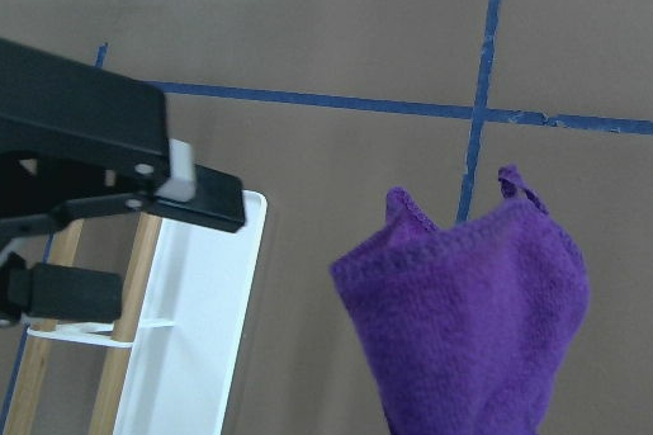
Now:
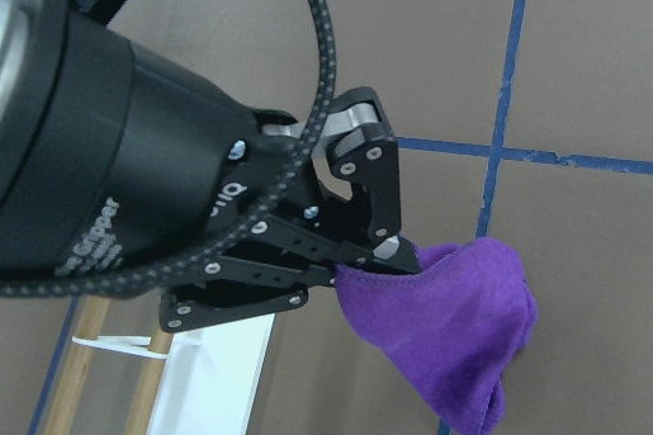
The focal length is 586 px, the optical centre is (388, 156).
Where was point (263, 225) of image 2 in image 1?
moved
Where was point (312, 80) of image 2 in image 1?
[280, 39]
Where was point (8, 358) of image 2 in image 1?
out of view
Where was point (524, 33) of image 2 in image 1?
out of view
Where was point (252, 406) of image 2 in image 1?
[230, 387]
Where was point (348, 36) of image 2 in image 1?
out of view
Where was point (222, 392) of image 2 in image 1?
[198, 374]
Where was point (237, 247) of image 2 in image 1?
moved
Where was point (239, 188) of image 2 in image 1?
moved
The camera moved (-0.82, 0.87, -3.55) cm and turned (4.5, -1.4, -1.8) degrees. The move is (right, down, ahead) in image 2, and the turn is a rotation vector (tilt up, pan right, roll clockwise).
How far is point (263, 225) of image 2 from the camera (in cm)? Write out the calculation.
Same point in image 1: it moved, so can't triangulate
Depth ~ 20.5 cm
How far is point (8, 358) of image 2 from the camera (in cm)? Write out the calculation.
Same point in image 1: out of view, so can't triangulate
Depth ~ 61.1 cm
